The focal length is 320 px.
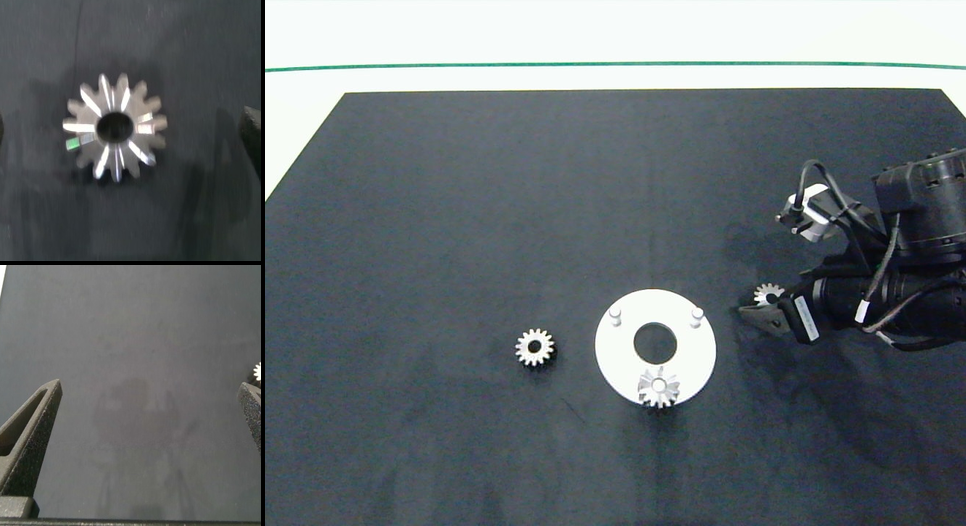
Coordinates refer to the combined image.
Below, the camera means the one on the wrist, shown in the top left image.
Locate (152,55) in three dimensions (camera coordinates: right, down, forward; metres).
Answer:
(0.010, -0.035, 0.151)

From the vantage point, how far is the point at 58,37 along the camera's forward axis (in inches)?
5.79

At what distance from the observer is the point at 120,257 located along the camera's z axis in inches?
6.42

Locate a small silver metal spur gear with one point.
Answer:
[115, 140]

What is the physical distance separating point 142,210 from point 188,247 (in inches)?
1.21

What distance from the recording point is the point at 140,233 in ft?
0.532

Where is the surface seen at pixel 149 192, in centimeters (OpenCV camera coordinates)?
(0.9, 3.1, 16.0)

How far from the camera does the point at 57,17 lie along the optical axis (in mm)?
146

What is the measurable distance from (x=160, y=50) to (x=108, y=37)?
0.082ft

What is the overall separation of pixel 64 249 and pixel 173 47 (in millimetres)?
113

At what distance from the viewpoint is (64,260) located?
0.161m

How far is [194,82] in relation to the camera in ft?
0.506

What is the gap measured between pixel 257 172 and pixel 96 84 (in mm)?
78

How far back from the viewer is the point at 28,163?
153 millimetres

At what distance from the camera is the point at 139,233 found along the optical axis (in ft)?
0.532

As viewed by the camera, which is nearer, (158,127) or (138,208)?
(158,127)

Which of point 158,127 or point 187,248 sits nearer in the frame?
point 158,127
